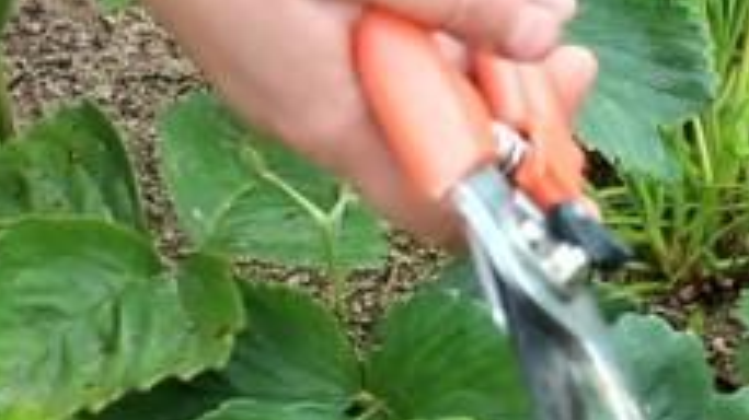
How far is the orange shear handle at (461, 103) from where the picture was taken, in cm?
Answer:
Approximately 98.5 cm.
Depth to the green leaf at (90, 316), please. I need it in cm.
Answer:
Approximately 115.3 cm.
